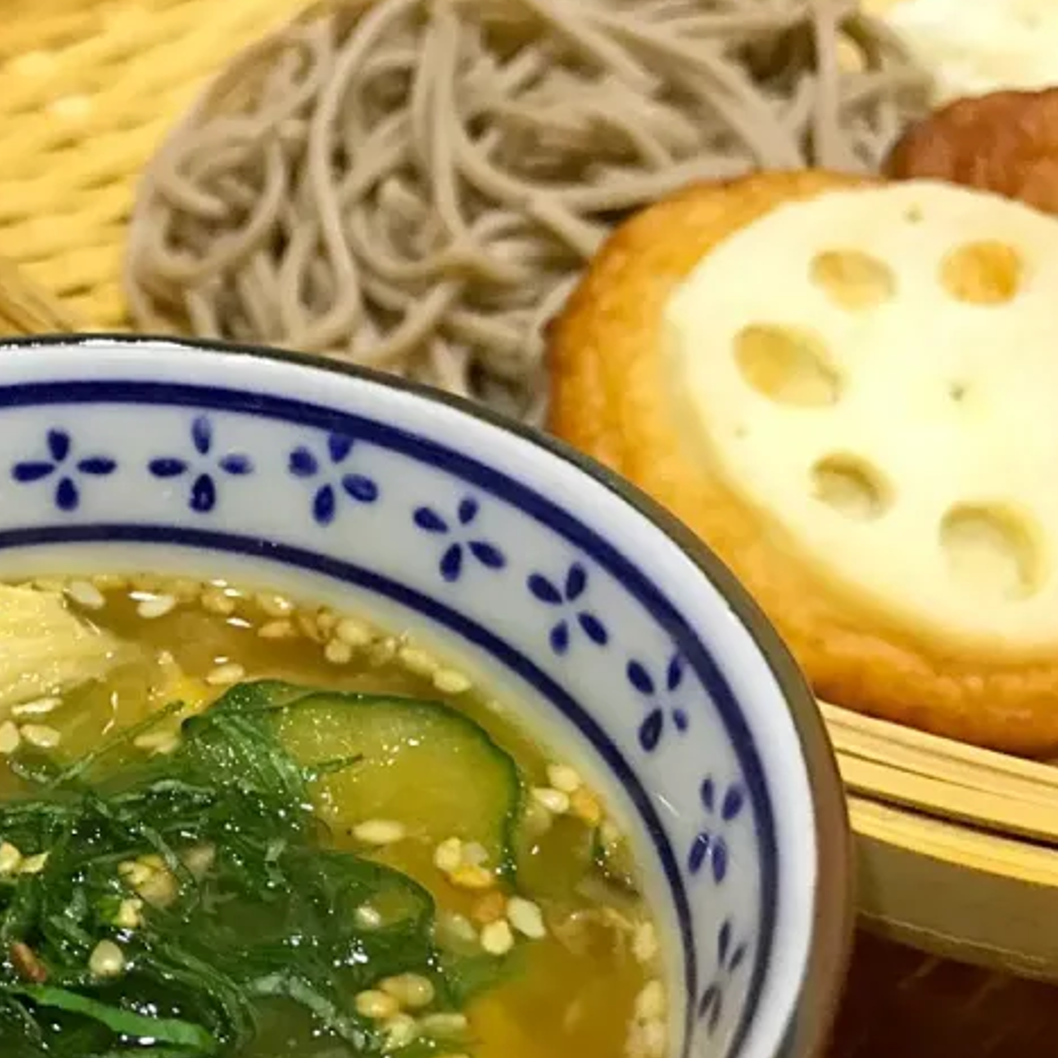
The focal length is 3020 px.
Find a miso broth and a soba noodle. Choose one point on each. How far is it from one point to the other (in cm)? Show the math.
Miso broth: at (78, 1013), depth ≈ 22.2 cm
Soba noodle: at (488, 150), depth ≈ 37.4 cm
Gap in the image plane ≈ 10.3 cm
Depth gap = 37.4 - 22.2 = 15.2 cm
Total distance = √(gap in the image plane² + depth gap²) = √(10.3² + 15.2²) = 18.4 cm
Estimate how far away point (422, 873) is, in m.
0.24
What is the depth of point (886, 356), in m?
0.30
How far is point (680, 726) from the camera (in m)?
0.22
